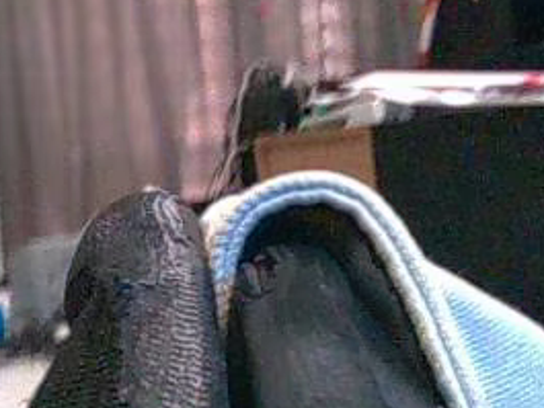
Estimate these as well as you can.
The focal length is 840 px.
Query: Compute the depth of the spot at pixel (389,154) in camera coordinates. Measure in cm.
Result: 91.2 centimetres
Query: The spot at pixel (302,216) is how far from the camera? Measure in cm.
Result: 9.1 centimetres
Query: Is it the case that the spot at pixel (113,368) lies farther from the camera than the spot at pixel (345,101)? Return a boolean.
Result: false
